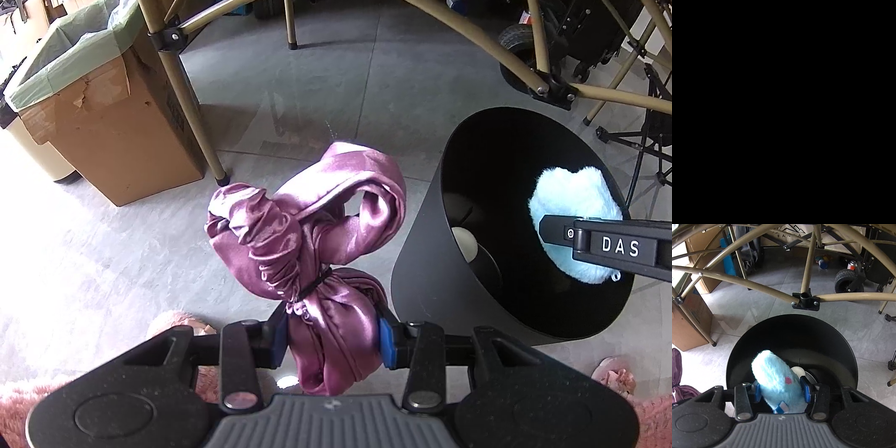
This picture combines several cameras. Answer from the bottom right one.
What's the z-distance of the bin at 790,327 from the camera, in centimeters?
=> 27.2 centimetres.
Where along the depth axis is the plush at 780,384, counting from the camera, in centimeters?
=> 10.4 centimetres.
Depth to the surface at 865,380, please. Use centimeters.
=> 41.4 centimetres.
